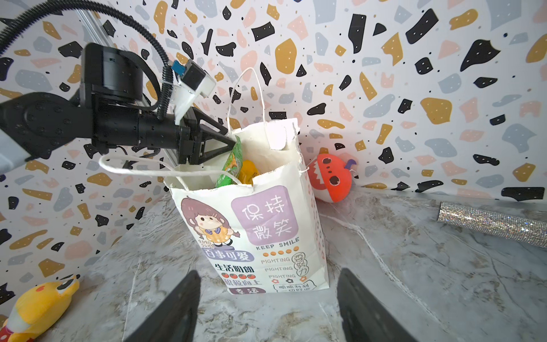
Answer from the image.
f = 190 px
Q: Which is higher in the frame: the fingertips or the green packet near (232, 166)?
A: The green packet near (232, 166) is higher in the frame.
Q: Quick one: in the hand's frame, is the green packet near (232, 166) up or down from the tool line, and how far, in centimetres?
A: The gripper should go 4.2 cm down.
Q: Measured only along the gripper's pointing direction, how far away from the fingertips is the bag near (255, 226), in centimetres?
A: 13.2 cm.
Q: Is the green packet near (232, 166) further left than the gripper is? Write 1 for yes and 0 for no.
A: 1
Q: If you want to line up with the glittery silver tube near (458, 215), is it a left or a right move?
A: The answer is right.
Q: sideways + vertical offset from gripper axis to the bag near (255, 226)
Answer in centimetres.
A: The gripper should go 1.6 cm left and 8.7 cm down.
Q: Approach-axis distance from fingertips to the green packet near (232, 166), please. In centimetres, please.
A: 20.6 cm or so.
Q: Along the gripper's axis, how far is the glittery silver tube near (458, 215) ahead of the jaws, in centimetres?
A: Looks like 21.8 cm.
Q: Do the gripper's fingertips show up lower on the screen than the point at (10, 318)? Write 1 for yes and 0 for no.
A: 0.
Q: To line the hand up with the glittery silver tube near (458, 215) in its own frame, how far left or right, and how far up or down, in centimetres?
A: Go 35.8 cm right and 14.4 cm down.
